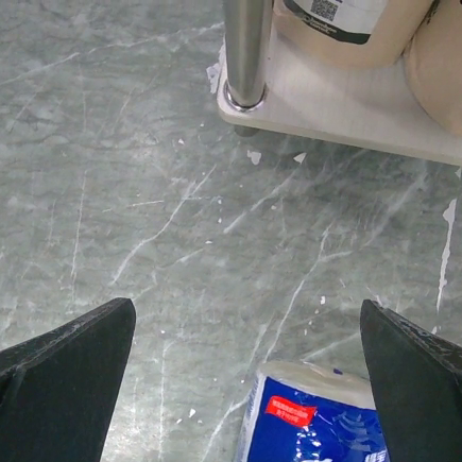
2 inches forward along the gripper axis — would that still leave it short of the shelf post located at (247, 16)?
Yes
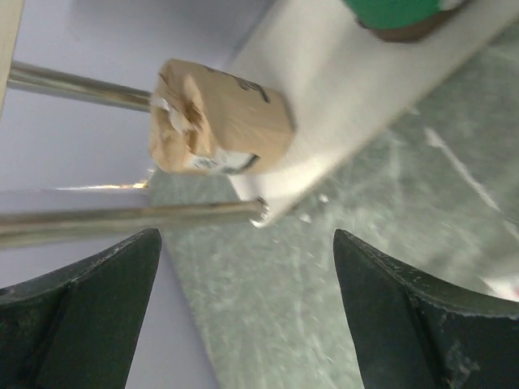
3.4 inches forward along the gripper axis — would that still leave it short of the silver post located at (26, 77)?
Yes
